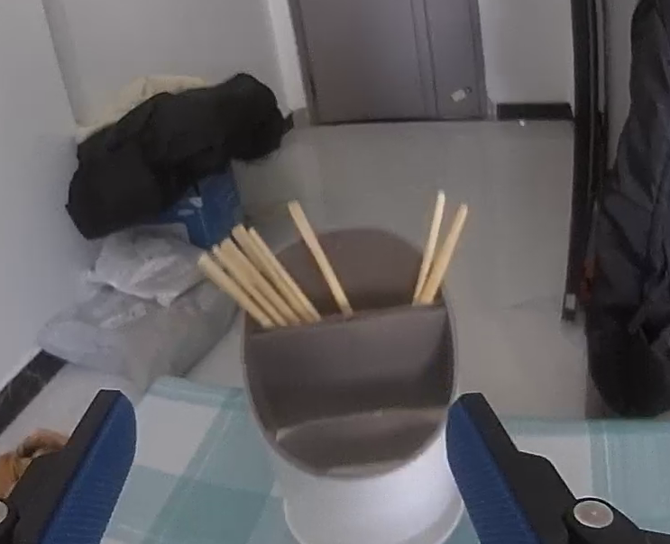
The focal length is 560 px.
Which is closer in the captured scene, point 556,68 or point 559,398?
point 559,398

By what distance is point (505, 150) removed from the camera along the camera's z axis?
201.3 centimetres

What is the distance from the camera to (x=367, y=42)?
2.359 metres

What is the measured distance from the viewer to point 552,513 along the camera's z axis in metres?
0.081

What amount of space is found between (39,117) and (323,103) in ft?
5.470

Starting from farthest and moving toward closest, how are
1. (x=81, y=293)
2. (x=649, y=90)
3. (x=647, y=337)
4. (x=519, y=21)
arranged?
(x=519, y=21) > (x=81, y=293) > (x=647, y=337) > (x=649, y=90)

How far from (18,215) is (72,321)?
0.269m

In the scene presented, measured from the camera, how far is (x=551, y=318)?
112.7 cm

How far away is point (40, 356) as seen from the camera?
113.3 cm

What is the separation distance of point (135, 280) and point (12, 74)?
0.556m

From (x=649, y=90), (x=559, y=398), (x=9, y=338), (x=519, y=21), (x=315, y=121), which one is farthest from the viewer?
(x=315, y=121)

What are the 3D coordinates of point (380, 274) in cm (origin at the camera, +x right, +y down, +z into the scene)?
(2.6, 0.1, 30.8)

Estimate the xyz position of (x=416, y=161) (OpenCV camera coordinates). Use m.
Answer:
(0.305, -0.409, 2.033)

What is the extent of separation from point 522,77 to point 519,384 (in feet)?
5.594

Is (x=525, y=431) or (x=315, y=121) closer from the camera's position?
(x=525, y=431)

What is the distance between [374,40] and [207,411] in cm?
224.2

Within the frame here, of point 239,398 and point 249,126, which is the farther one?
point 249,126

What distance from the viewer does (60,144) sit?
118.2 cm

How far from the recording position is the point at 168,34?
5.248 feet

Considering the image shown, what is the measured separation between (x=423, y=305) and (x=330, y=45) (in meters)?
2.373

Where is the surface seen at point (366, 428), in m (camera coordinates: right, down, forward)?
(0.016, 0.078, 0.269)

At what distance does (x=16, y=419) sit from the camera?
3.448 feet

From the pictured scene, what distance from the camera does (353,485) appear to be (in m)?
0.250
